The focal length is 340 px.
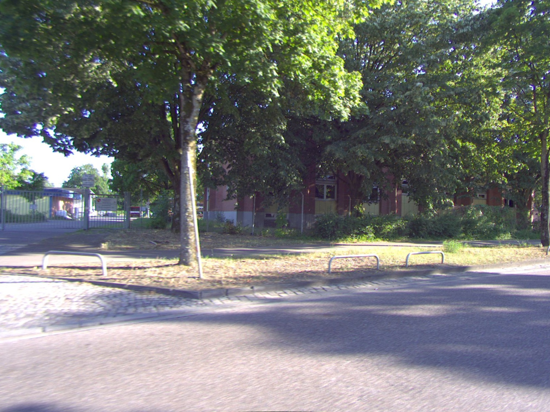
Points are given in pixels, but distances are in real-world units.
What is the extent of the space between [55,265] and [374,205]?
97.2 ft

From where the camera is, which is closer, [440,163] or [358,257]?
[358,257]

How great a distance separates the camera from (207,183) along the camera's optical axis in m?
15.8

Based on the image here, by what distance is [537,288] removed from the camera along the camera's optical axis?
6.82 metres

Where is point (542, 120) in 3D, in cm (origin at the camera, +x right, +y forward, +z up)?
(1235, 1547, 379)

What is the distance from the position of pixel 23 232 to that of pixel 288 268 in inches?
584

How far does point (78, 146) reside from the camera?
17354 millimetres

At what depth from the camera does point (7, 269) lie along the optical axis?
23.7 ft

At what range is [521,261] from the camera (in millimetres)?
11141

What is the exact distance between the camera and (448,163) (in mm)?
16627

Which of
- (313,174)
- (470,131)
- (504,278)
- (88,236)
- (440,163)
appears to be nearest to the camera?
(504,278)

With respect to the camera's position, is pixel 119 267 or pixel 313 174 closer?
pixel 119 267

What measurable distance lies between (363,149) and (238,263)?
7970 millimetres

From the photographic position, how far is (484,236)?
1982 centimetres

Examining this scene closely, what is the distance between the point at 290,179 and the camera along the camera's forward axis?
54.3 feet

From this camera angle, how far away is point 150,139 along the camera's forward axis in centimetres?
1648

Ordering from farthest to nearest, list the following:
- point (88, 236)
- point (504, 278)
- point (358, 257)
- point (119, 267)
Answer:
point (88, 236) > point (358, 257) > point (504, 278) > point (119, 267)

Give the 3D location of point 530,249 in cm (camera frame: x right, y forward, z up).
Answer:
(991, 1296, -161)

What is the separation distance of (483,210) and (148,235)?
23.0 metres

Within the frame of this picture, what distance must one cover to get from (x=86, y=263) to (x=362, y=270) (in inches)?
255

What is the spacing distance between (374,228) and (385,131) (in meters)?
5.56

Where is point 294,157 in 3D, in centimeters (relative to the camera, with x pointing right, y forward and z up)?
(98, 1751, 240)

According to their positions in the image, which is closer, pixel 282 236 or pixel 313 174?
pixel 282 236
